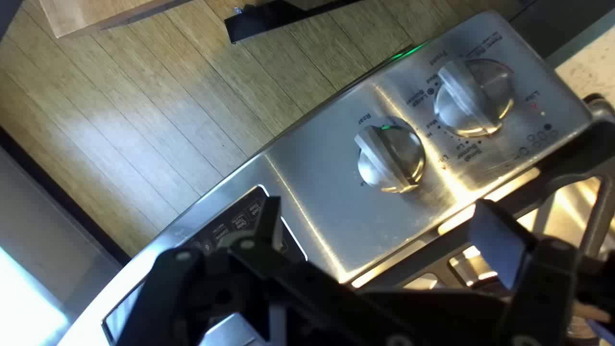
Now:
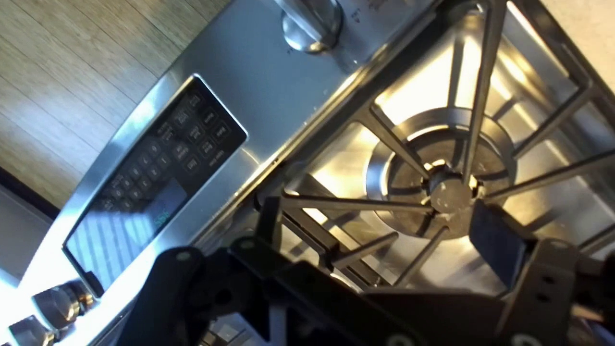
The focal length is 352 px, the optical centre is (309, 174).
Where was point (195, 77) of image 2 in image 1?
[259, 187]
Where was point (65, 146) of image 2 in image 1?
[115, 169]
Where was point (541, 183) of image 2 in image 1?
out of view
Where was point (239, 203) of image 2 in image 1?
hidden
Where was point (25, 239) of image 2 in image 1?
[65, 253]
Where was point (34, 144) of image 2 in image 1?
[87, 164]
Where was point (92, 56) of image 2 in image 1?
[153, 90]
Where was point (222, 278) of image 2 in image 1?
on the gripper
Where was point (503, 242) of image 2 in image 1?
on the gripper
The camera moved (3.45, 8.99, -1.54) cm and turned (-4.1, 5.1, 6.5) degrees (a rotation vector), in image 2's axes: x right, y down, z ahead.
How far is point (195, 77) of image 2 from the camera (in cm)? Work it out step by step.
In image 1: (259, 187)
Lens distortion: small
Corrected for the turn = (259, 187) rotated by (4.1, -5.1, -6.5) degrees = (227, 169)
Shift in y = 169 - 77 = 92 px
Pixels from centre = 169 - 174 = -5 px
Depth = (focal length * move down - pixels from centre * move ahead) / shift = (352 * 8.99 - (-5) * (-1.54)) / 92 = (3164.48 - 7.7) / 92 = 3156.78 / 92 = 34.3 cm
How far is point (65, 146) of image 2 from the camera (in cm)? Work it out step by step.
In image 1: (115, 169)
Lens distortion: small
Corrected for the turn = (115, 169) rotated by (4.1, -5.1, -6.5) degrees = (71, 168)
Shift in y = 168 - 146 = 22 px
Pixels from centre = 168 - 174 = -6 px
Depth = (focal length * move down - pixels from centre * move ahead) / shift = (352 * 8.99 - (-6) * (-1.54)) / 22 = (3164.48 - 9.24) / 22 = 3155.24 / 22 = 143.4 cm
